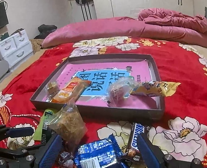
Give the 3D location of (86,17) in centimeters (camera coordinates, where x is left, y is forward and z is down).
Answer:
(49.4, 294.4, -209.6)

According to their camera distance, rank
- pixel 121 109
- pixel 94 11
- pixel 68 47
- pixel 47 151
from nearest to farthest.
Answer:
pixel 47 151
pixel 121 109
pixel 68 47
pixel 94 11

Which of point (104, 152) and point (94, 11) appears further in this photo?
point (94, 11)

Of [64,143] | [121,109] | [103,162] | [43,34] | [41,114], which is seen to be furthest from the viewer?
[43,34]

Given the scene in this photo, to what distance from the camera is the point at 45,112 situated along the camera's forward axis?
0.188 meters

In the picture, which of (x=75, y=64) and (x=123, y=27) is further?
(x=123, y=27)

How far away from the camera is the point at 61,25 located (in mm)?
2590

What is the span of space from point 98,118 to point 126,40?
17.66 inches

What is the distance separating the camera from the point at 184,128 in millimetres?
137

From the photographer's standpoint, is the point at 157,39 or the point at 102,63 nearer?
the point at 102,63

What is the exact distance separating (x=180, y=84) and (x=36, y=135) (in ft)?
1.133

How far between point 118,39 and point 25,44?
1.515m

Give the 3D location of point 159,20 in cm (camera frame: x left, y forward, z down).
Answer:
(-37.6, 59.3, -45.0)

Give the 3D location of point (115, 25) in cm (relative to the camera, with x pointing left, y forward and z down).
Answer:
(-8.0, 66.1, -38.9)

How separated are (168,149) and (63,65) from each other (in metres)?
0.397

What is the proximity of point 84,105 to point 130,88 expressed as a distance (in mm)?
91

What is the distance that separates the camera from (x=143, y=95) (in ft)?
0.736

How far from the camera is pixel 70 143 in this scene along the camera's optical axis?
14.6cm

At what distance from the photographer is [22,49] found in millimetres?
1277

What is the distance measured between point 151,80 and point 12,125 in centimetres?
38.1

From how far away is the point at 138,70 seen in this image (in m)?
0.314

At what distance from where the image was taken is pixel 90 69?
0.363 meters

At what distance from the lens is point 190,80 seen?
22.9cm
